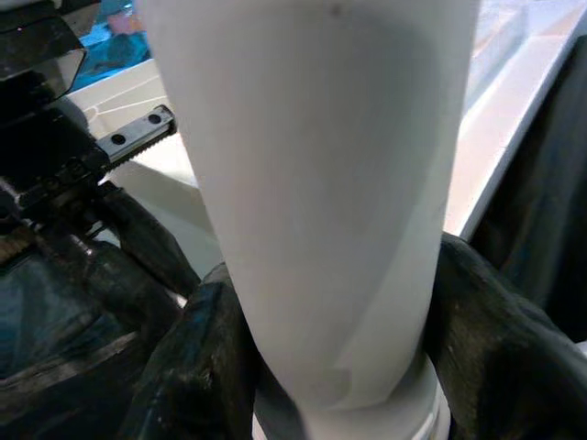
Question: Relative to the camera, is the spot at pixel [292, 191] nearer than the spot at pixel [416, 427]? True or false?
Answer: true

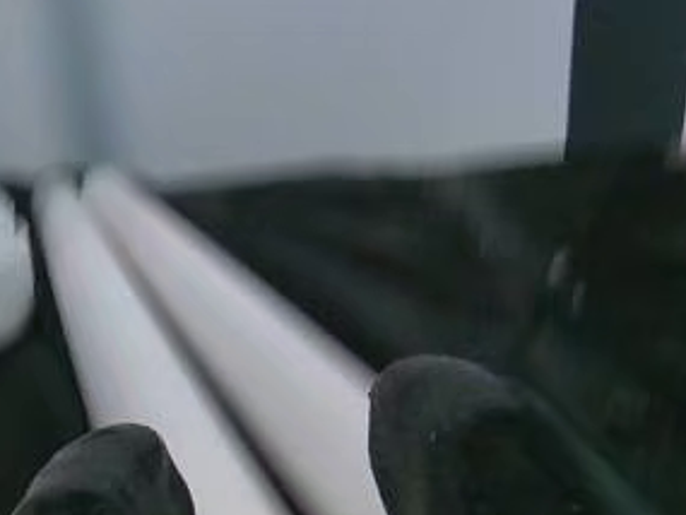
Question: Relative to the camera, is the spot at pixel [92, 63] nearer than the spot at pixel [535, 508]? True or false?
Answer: false

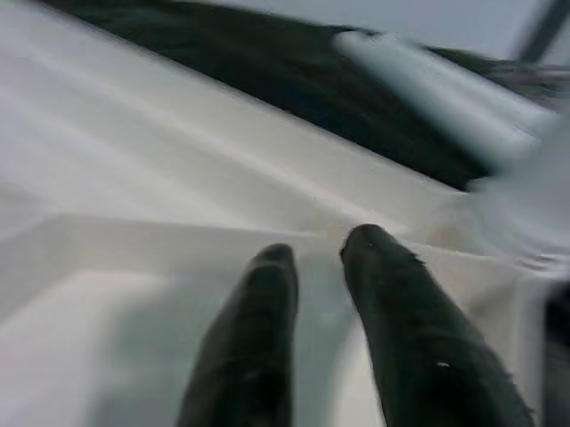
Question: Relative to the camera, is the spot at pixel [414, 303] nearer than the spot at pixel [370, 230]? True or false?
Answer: true

